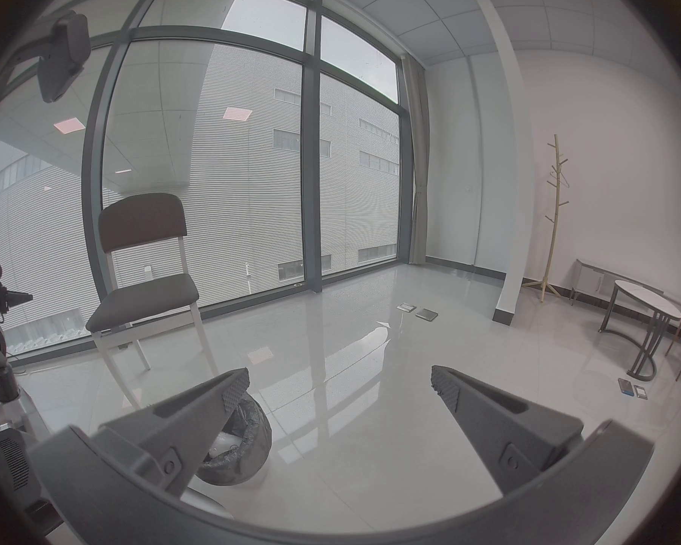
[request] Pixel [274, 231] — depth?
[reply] About 1.462 meters.
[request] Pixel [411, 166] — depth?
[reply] About 2.226 meters.
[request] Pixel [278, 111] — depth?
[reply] About 1.223 meters.
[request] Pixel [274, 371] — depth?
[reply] About 0.798 meters.
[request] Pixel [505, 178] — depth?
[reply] About 1.676 meters.
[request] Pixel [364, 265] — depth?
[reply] About 2.231 meters.
